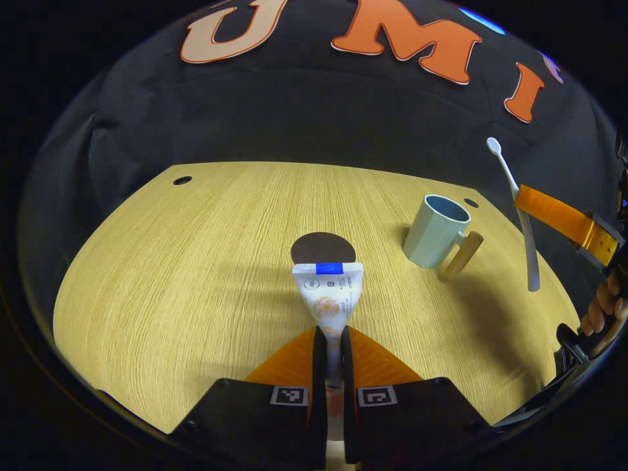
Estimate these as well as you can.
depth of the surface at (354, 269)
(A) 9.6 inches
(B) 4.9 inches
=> (B) 4.9 inches
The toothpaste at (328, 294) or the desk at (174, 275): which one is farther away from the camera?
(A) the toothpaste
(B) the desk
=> (B) the desk
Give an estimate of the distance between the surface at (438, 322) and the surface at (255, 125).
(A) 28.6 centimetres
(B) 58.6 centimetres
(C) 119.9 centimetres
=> (B) 58.6 centimetres
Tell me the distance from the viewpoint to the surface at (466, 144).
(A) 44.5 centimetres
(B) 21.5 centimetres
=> (A) 44.5 centimetres
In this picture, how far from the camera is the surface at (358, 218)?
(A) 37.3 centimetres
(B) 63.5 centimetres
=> (A) 37.3 centimetres
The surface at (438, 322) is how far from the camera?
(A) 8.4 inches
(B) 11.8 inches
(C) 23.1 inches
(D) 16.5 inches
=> (A) 8.4 inches
